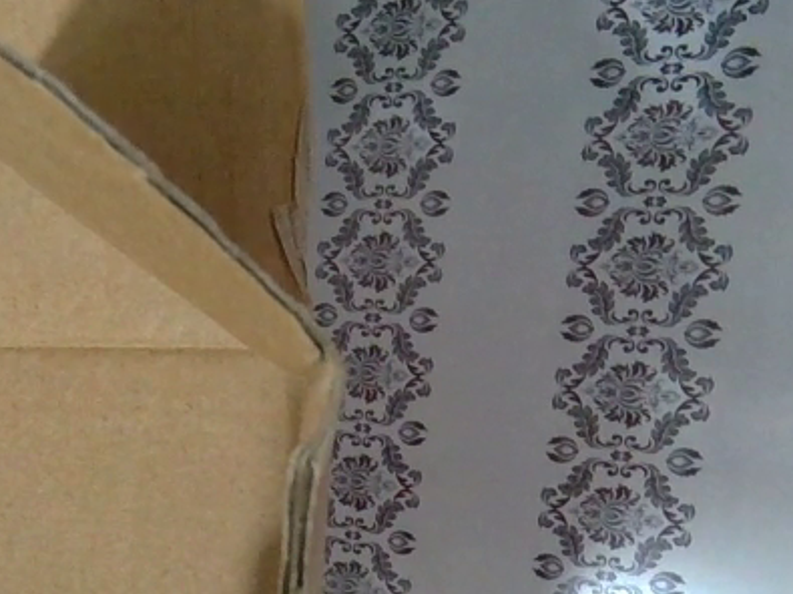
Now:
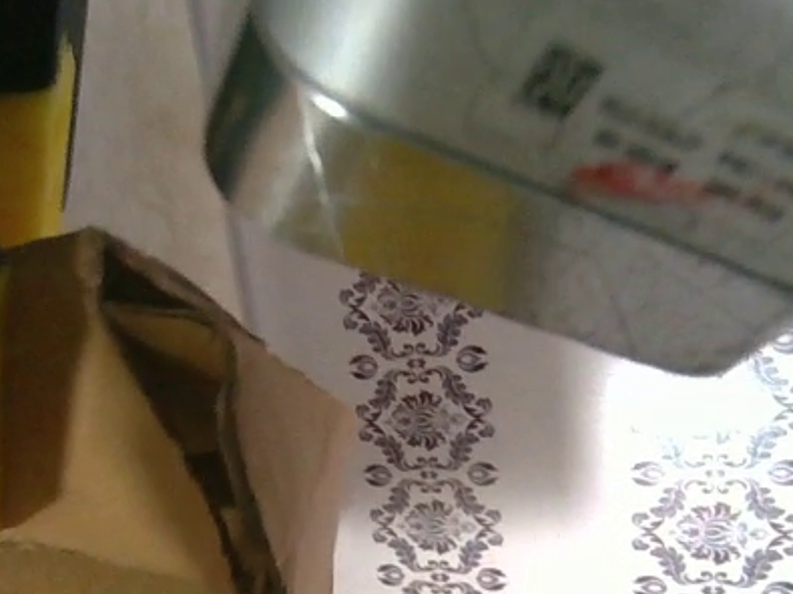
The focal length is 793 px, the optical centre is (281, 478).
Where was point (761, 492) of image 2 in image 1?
out of view
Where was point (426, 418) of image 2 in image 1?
[351, 585]
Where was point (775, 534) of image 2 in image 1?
out of view
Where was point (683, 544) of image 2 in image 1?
out of view
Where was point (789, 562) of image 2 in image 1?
out of view
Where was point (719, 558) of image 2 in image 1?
out of view
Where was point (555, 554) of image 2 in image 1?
out of view
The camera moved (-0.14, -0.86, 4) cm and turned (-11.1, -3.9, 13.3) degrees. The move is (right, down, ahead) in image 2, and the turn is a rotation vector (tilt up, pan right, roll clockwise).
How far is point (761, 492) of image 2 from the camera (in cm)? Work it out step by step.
Match in image 1: out of view, so can't triangulate
Depth by eye ≈ 34.7 cm
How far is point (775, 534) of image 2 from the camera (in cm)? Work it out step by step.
Match in image 1: out of view, so can't triangulate
Depth by eye ≈ 35.0 cm
